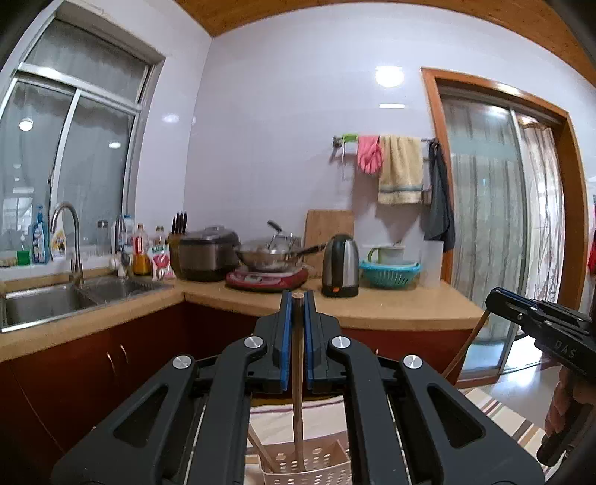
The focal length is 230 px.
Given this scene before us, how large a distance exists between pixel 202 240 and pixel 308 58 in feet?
4.486

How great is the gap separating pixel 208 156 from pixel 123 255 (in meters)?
0.897

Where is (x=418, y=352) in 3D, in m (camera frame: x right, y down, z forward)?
(0.379, 0.350, 0.589)

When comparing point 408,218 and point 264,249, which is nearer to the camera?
point 264,249

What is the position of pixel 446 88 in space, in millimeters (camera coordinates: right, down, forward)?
(1006, -1025, 1049)

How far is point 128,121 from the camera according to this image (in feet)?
3.661

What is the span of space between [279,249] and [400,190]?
632mm

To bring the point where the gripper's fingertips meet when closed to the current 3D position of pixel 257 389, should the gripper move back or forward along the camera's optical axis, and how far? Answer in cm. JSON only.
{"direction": "back", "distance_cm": 6.4}

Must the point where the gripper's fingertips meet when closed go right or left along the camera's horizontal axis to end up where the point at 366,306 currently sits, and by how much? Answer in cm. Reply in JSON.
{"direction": "right", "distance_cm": 23.0}

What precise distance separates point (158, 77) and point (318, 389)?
1.868m

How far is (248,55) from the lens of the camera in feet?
4.436

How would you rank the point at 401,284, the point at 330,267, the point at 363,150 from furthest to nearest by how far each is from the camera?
the point at 363,150 > the point at 401,284 > the point at 330,267

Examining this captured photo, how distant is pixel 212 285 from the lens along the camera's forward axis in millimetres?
953

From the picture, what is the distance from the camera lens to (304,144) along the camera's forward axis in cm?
125.3

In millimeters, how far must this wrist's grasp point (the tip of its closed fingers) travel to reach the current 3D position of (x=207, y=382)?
75

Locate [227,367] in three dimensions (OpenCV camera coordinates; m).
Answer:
(-0.023, 0.041, 0.064)

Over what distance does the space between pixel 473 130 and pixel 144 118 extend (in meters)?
2.257

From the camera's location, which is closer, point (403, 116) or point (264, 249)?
point (264, 249)

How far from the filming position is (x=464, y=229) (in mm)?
1211

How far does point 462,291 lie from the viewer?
1.219 meters

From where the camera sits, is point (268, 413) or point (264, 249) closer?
point (268, 413)

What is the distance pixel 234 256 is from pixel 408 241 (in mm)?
891

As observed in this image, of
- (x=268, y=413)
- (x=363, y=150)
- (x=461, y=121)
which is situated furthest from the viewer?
(x=461, y=121)

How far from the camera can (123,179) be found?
3.763 feet

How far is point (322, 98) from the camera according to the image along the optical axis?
3.947 ft

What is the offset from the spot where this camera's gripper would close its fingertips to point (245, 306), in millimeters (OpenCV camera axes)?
(-179, 189, 620)

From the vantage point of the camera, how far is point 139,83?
3.638ft
